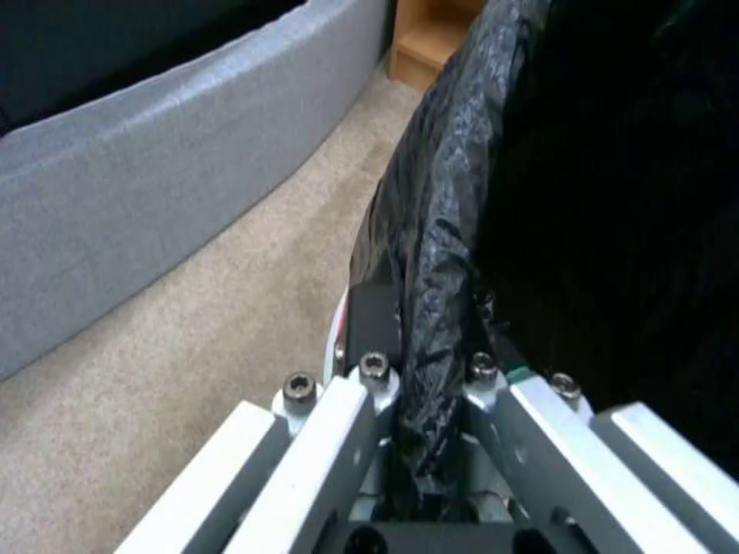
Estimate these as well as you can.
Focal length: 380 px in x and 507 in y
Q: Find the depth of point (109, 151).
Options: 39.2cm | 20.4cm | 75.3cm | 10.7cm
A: 39.2cm
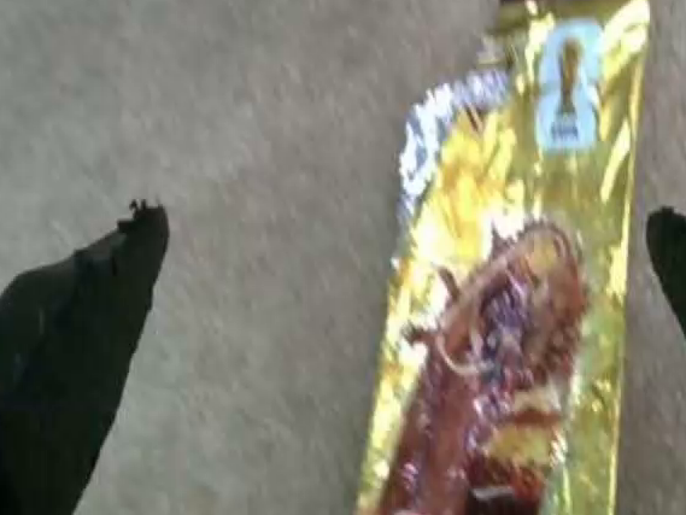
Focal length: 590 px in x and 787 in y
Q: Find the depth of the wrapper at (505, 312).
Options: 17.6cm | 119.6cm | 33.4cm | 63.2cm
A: 17.6cm
